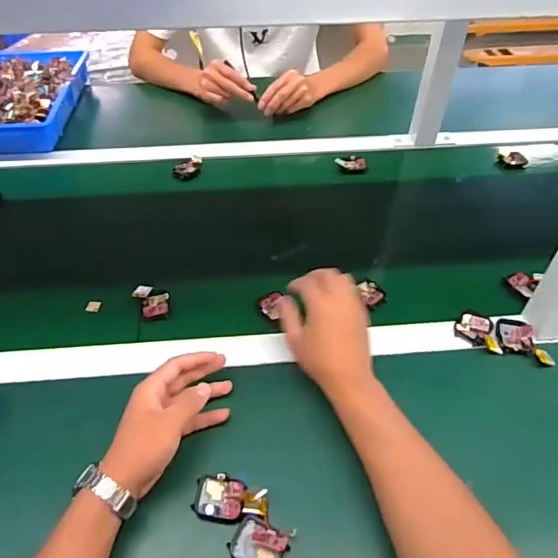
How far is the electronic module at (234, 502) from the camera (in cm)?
44.3
